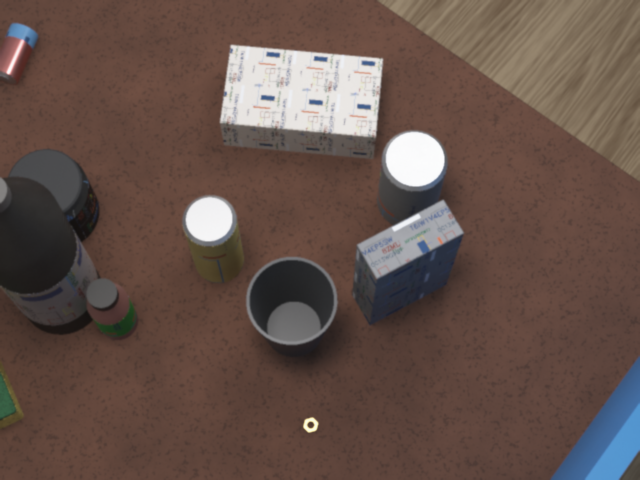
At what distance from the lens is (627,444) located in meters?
0.942

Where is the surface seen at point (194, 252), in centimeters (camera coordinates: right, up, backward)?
(-12.6, -1.3, -123.7)

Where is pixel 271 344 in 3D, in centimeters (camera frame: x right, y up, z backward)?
(-4.9, -10.5, -123.8)

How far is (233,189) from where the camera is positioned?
135.3 cm

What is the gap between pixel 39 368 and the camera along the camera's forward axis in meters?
1.289

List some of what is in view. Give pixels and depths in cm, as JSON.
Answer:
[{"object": "can", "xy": [214, 238], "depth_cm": 119.4}]

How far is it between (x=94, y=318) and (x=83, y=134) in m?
0.247

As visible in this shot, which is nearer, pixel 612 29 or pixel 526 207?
pixel 526 207

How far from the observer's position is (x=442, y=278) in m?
1.282

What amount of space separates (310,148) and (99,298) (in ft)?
0.982

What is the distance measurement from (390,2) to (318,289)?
1.208 meters

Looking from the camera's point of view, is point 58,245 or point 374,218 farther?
point 374,218

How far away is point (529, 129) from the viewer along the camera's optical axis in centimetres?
137.7

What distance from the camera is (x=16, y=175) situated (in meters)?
1.257

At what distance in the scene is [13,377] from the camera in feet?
4.220

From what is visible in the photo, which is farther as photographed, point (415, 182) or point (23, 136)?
point (23, 136)

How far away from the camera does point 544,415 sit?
127.4cm

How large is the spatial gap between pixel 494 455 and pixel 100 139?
0.550 m
